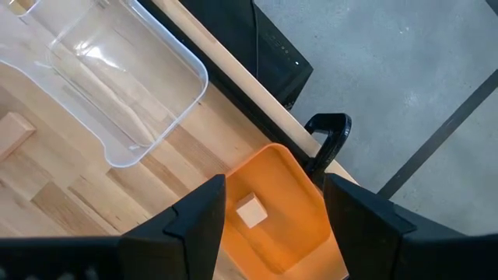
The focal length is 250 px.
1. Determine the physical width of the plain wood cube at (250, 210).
Just about 3.2cm.
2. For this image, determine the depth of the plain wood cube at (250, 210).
Maybe 33.7cm.
